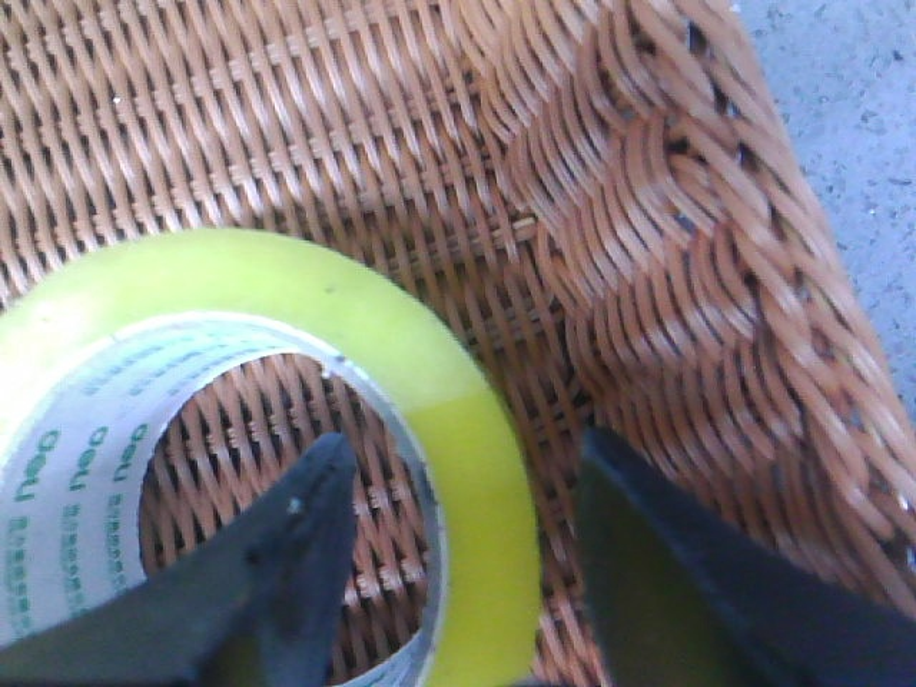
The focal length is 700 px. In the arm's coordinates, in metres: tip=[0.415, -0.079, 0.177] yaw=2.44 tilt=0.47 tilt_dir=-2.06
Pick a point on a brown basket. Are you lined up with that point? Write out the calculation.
Brown basket: at (570, 172)
Where the gripper would land: (456, 515)
Error right in the image ≈ 0.020 m
Error up in the image ≈ 0.066 m
Image right, in the arm's axes = (cos(yaw), sin(yaw)) = (cos(2.44), sin(2.44)) = (-0.764, 0.645)
Image up, in the arm's axes = (-sin(yaw), cos(yaw)) = (-0.645, -0.764)
Move = error right · image right + error up · image up = 0.020 · (-0.764, 0.645) + 0.066 · (-0.645, -0.764) = (-0.058, -0.038) m
Goal = tip + move = (0.415, -0.079) + (-0.058, -0.038) = (0.357, -0.117) m
Length of the move = √((-0.058)² + (-0.038)²) = 0.069 m
Lined up (within 0.02 m)? 0.069 ≥ 0.02, so no
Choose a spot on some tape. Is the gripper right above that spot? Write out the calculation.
Tape: at (109, 344)
Where the gripper would land: (456, 515)
Error right in the image ≈ -0.059 m
Error up in the image ≈ 0.026 m
Image right, in the arm's axes = (cos(yaw), sin(yaw)) = (cos(2.44), sin(2.44)) = (-0.764, 0.645)
Image up, in the arm's axes = (-sin(yaw), cos(yaw)) = (-0.645, -0.764)
Move = error right · image right + error up · image up = -0.059 · (-0.764, 0.645) + 0.026 · (-0.645, -0.764) = (0.028, -0.058) m
Goal = tip + move = (0.415, -0.079) + (0.028, -0.058) = (0.443, -0.137) m
Length of the move = √(0.028² + (-0.058)²) = 0.064 m
Lined up (within 0.02 m)? 0.064 ≥ 0.02, so no
